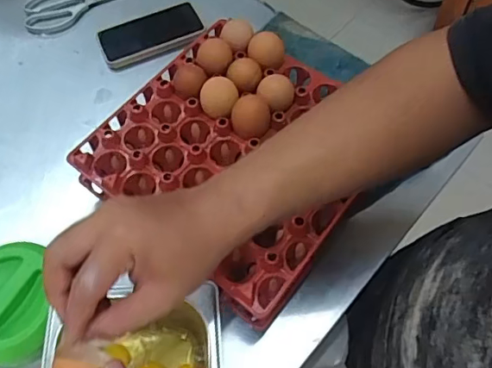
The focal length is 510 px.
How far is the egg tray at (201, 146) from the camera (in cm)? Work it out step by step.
Endpoints: (100, 124), (297, 288)
True size ≈ 29.3 cm
Size in pixels = √((297 - 100)² + (288 - 124)²) = 256 px
Depth = focal length · true size / size in pixels = 510 · 29.3 / 256 = 58.4 cm
